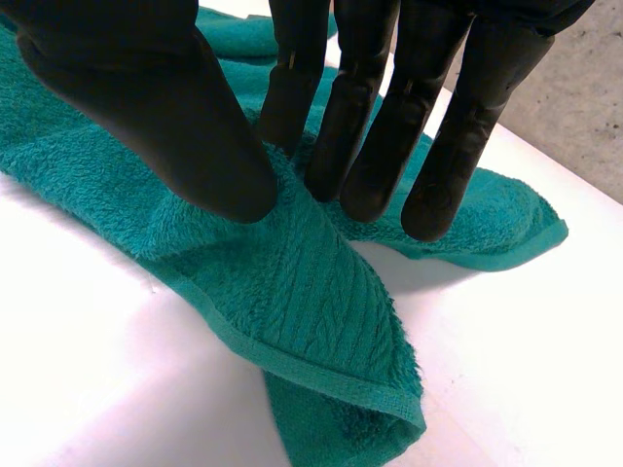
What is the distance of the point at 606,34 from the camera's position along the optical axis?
1.658ft

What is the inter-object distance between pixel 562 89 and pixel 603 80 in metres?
0.047

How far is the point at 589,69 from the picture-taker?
1.727ft

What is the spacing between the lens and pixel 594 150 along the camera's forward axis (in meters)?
0.545

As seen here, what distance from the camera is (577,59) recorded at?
532 millimetres

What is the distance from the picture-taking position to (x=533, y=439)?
0.180m

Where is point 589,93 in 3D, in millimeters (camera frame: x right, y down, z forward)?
(395, -192, 533)

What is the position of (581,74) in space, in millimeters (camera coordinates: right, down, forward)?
(384, -219, 534)

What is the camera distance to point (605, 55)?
1.678 ft

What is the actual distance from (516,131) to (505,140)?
0.065 metres

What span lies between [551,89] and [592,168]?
5.12 inches

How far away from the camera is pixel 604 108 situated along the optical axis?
1.726 ft

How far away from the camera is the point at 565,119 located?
560 millimetres

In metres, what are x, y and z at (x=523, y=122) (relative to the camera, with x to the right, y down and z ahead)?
(0.338, -0.170, 0.597)

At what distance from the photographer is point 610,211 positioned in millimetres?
481
